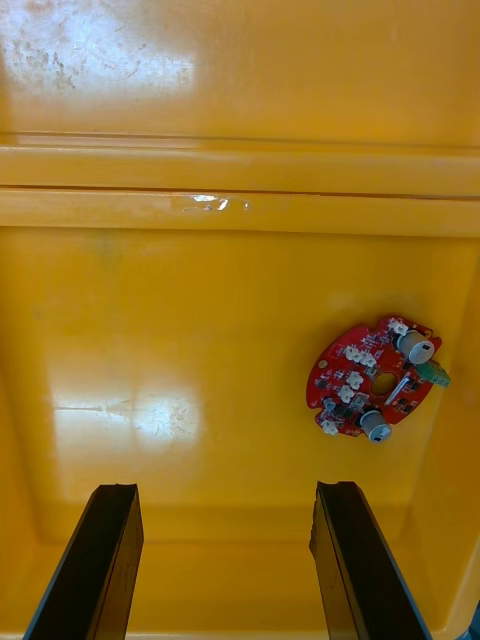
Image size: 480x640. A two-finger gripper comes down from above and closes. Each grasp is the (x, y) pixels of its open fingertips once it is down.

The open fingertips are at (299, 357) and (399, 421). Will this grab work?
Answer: Yes

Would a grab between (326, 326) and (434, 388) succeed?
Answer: Yes

